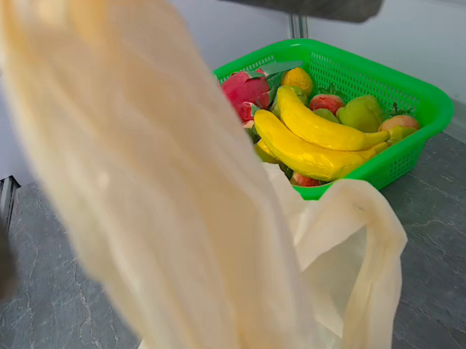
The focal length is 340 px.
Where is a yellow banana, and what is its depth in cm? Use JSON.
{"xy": [321, 132], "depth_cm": 42.3}
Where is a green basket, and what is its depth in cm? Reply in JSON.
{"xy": [335, 67], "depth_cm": 59.8}
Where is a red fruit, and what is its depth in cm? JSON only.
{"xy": [325, 100], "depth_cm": 57.1}
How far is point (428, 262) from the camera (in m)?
0.385
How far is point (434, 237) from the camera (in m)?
0.403
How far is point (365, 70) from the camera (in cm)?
53.7
